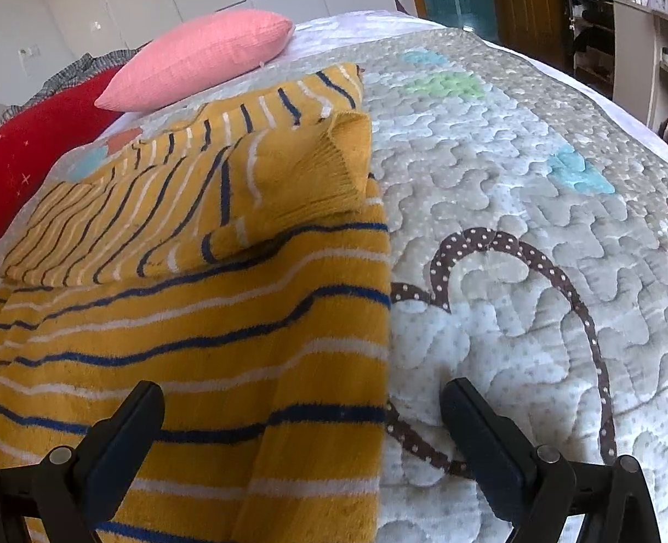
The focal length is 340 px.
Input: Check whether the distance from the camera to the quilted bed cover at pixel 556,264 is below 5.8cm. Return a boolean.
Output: false
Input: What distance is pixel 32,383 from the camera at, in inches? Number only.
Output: 4.9
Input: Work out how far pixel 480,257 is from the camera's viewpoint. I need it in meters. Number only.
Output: 0.136
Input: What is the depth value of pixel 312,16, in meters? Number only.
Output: 1.621
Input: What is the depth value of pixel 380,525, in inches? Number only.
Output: 3.1
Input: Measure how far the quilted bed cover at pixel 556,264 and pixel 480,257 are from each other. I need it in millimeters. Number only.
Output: 36
